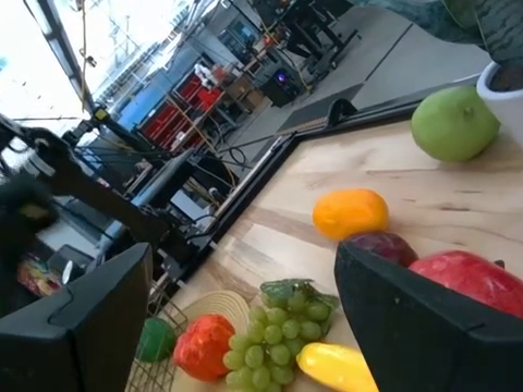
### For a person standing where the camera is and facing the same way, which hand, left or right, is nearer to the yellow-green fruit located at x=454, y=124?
Right

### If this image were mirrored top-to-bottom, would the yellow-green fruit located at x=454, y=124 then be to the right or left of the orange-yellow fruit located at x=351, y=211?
Right

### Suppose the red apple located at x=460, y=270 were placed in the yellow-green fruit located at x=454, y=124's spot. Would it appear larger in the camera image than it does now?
No

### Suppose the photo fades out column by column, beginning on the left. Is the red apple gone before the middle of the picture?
No

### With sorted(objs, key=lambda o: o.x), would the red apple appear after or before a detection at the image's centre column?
After

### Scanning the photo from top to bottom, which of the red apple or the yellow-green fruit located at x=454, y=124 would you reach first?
The yellow-green fruit

